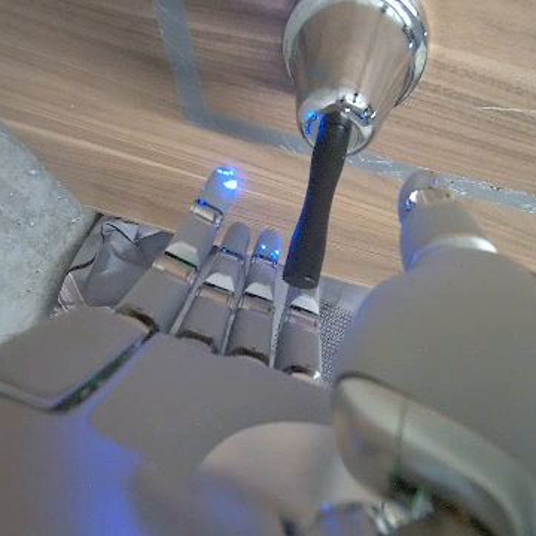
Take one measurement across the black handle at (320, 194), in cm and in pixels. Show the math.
Real size: about 8.0 cm
Edge pixels: (298, 286), (341, 114)
Size in the image = sqrt((341 - 298)^2 + (286 - 114)^2) = 177 px
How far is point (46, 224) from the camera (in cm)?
44.7
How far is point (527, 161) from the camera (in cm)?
21.2
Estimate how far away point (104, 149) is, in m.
0.333
